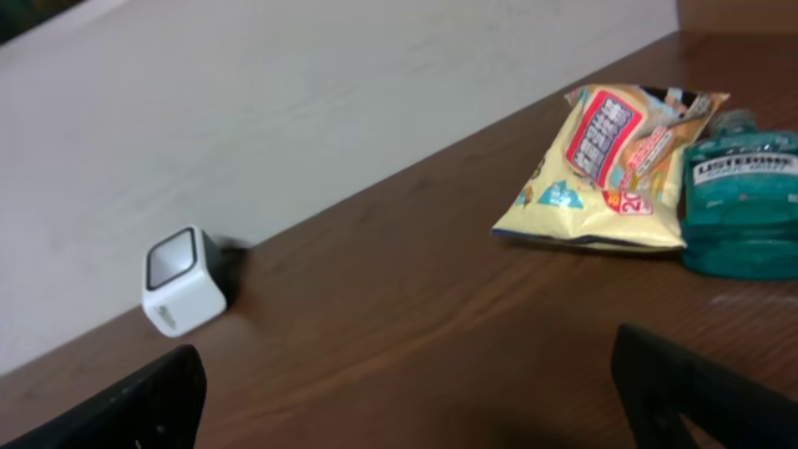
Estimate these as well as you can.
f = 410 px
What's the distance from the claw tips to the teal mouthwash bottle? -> 32.4 centimetres, roughly.
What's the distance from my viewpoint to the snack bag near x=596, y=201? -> I'd estimate 29.5 centimetres.
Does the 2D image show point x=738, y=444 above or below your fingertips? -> In the 2D image, point x=738, y=444 is below the fingertips.
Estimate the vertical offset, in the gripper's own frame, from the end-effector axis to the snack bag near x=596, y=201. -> Go 3.7 centimetres down.
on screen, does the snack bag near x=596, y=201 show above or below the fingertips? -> The snack bag near x=596, y=201 appears above the fingertips in the picture.
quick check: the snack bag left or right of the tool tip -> Right, that's it.
